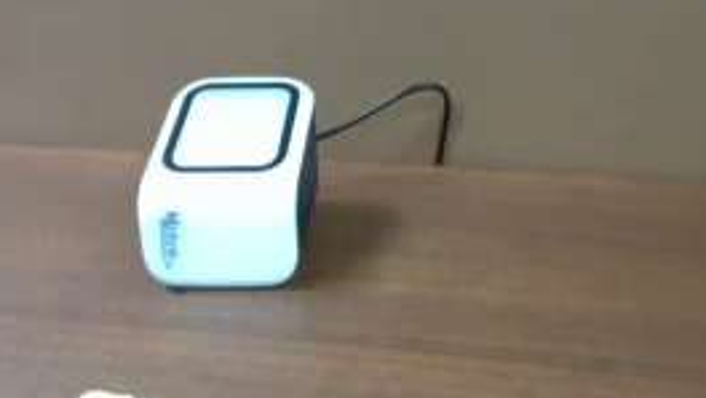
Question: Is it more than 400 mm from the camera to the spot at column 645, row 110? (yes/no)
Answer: yes

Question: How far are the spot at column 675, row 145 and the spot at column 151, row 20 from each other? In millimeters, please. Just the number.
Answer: 392

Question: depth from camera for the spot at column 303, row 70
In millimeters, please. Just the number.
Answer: 646

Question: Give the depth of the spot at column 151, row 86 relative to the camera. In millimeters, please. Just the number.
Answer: 689

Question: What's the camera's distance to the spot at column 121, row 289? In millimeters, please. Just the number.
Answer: 519

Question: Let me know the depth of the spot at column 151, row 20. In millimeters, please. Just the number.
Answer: 664

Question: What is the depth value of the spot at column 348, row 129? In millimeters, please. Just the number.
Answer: 657

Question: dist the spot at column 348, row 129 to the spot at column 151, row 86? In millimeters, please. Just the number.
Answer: 157

